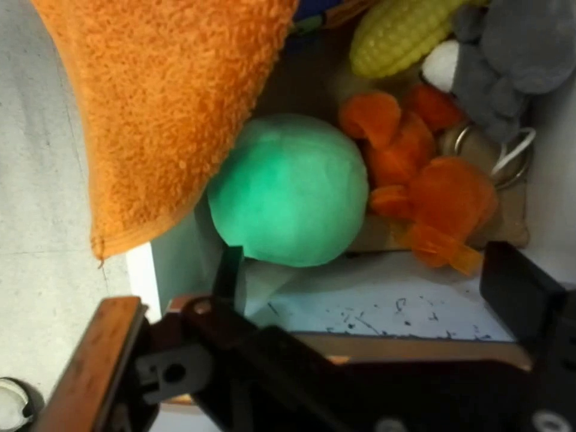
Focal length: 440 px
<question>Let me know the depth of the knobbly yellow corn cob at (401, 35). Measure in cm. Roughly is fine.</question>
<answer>18 cm</answer>
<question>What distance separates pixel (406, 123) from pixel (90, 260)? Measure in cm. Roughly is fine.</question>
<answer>81 cm</answer>
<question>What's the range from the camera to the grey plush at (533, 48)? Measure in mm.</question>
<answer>149 mm</answer>
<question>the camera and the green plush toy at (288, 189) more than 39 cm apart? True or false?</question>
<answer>false</answer>
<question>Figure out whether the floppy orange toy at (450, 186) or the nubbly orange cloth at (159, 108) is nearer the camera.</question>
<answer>the nubbly orange cloth</answer>
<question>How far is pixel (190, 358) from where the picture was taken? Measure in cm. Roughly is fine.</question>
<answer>11 cm</answer>
